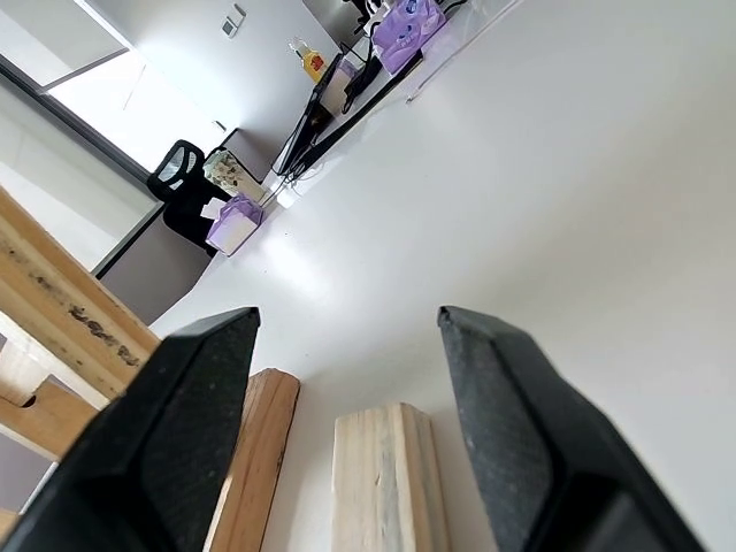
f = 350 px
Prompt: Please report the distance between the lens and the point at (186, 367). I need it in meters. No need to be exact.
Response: 0.07

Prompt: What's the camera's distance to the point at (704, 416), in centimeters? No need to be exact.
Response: 8

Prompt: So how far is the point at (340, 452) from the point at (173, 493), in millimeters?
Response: 83

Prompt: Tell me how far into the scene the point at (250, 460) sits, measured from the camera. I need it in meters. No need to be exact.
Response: 0.18

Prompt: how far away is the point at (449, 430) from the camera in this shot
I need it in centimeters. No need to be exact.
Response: 13

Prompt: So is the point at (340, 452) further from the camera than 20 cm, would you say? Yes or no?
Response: No.

